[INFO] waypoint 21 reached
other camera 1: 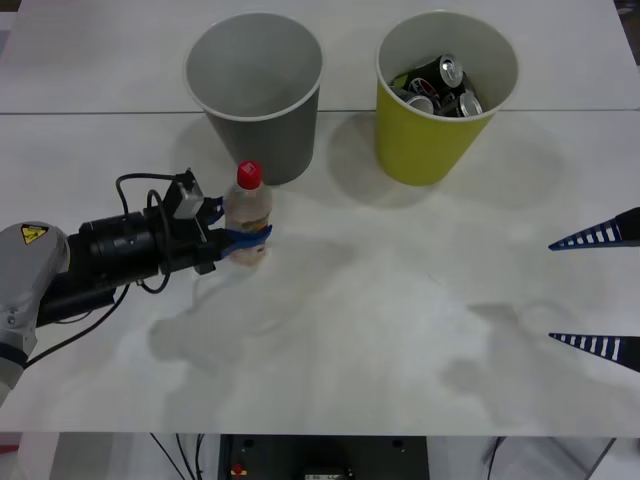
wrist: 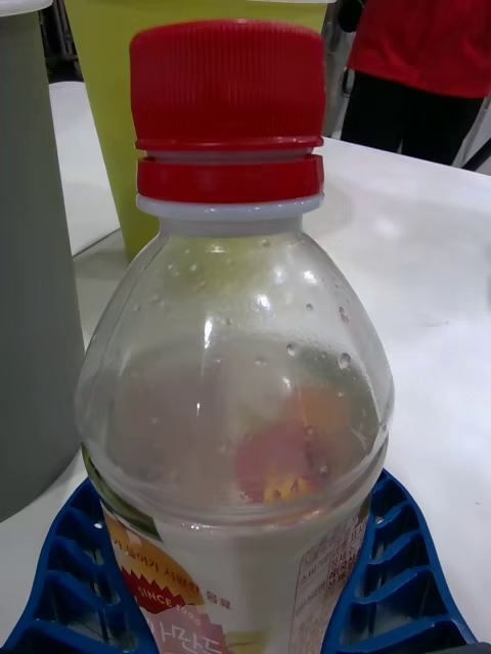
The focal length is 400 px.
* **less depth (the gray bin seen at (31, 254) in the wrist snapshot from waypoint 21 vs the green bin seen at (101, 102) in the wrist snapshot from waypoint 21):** gray bin
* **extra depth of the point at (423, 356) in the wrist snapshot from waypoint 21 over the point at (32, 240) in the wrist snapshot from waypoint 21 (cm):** 19.3
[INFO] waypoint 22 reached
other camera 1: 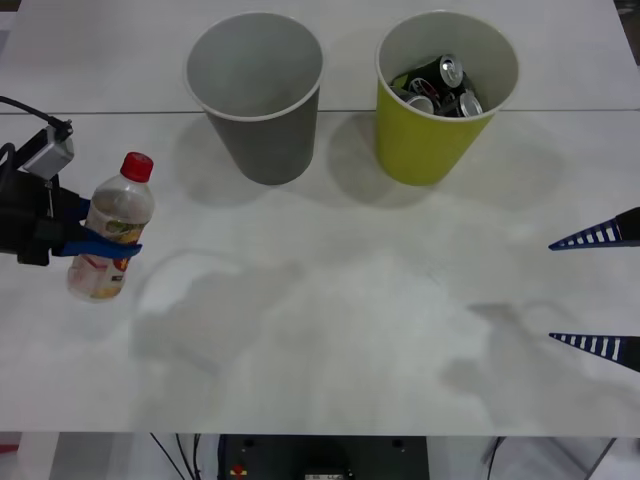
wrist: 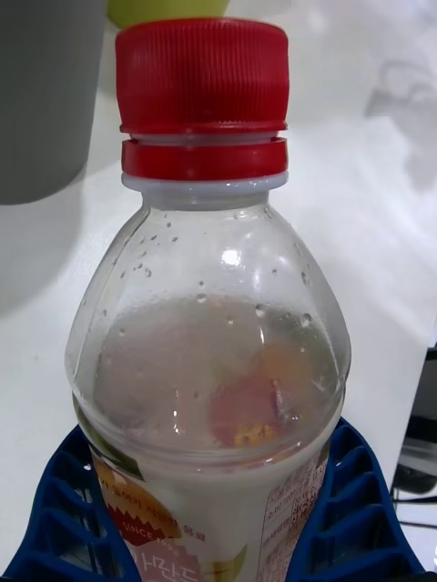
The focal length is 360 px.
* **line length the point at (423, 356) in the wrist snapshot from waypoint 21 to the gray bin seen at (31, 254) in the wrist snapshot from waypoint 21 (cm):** 31.4
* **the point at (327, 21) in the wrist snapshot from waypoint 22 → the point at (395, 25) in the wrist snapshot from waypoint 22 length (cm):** 15.2
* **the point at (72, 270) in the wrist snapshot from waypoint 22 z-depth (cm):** 32.3
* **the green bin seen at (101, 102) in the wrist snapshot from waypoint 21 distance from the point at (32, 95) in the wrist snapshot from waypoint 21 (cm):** 19.2
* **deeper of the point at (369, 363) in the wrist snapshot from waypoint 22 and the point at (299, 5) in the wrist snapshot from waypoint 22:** point at (299, 5) in the wrist snapshot from waypoint 22
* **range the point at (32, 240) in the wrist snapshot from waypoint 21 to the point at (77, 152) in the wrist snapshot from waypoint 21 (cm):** 55.2
